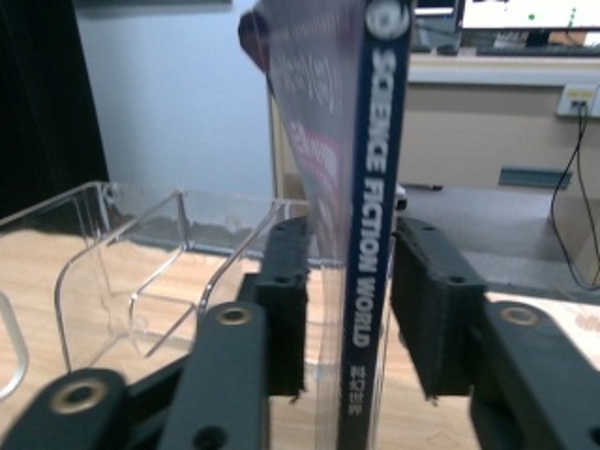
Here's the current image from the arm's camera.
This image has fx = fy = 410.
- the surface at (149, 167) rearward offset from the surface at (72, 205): 56in
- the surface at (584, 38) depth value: 58in
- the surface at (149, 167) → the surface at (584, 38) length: 70in
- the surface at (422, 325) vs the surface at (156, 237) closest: the surface at (422, 325)
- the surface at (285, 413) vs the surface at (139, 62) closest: the surface at (285, 413)
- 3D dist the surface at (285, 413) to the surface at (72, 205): 9in
